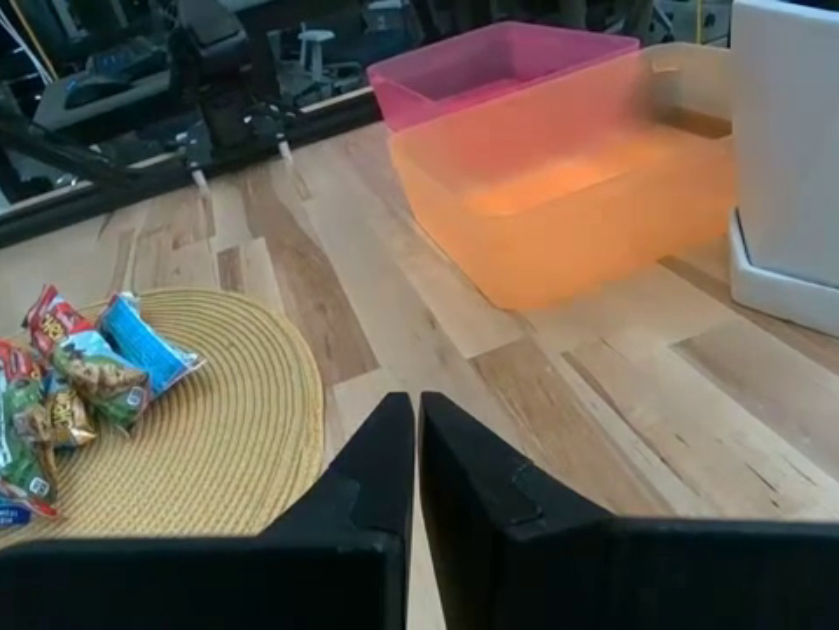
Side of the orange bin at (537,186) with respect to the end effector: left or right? right
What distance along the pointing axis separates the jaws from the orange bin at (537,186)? 37 centimetres
